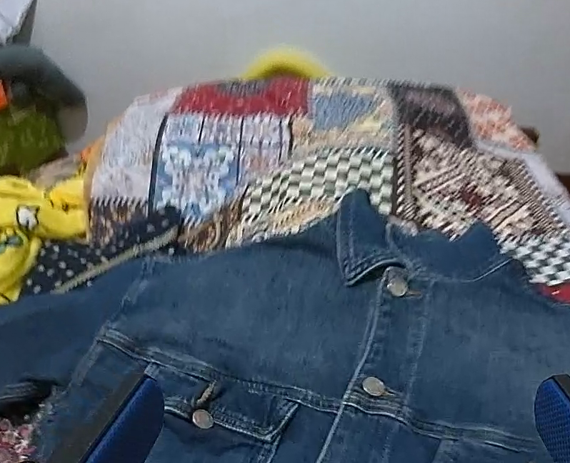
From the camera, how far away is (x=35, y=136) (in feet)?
5.060

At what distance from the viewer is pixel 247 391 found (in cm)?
31.0

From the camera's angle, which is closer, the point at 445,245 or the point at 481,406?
the point at 481,406

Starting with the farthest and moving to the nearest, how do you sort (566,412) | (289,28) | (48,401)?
(289,28)
(48,401)
(566,412)

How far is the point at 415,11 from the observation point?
128.8 centimetres

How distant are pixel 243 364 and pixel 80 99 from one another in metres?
1.675

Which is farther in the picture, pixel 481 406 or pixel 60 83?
pixel 60 83

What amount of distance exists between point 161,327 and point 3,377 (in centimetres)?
18.6

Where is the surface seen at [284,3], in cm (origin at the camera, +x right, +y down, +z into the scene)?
(-2.2, -77.1, 135.1)

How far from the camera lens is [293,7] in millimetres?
1357

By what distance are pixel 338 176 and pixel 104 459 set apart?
0.513 m

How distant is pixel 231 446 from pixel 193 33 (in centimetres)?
149.2

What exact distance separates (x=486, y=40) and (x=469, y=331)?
132.0 cm

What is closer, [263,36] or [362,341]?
[362,341]

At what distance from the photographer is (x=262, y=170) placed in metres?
0.689

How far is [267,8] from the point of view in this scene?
53.93 inches

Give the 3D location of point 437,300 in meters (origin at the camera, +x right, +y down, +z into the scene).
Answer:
(0.130, 0.059, 0.358)

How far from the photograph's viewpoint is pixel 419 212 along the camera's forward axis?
535 mm

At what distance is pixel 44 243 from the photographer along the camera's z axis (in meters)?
0.585

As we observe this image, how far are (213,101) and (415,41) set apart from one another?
0.903 m

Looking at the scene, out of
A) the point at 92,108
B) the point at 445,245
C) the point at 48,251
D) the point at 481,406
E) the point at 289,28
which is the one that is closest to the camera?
the point at 481,406

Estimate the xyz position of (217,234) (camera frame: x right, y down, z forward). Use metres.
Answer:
(-0.090, 0.003, 0.580)

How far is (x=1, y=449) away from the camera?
12.53 inches
